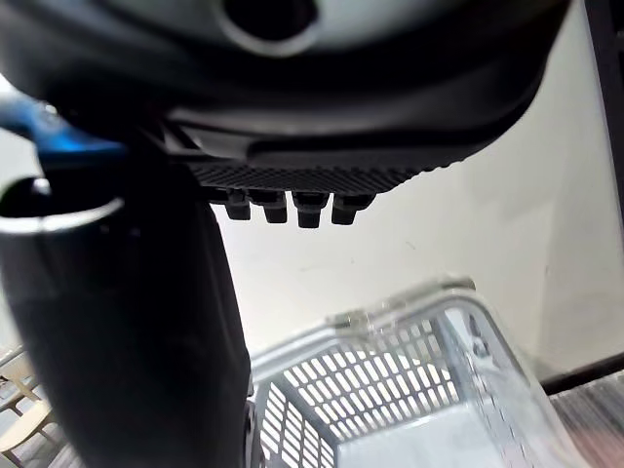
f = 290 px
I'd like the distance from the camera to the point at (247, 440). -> Approximately 0.091 metres.
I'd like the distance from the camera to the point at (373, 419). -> Approximately 0.425 metres.
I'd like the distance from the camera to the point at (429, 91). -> Approximately 0.048 metres.
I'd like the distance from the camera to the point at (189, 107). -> Approximately 0.048 metres.
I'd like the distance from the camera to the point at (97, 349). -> Approximately 0.048 metres.
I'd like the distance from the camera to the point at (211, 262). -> Approximately 0.062 metres.
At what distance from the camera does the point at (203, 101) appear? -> Approximately 0.047 metres.
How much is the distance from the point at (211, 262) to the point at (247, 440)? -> Approximately 0.065 metres.
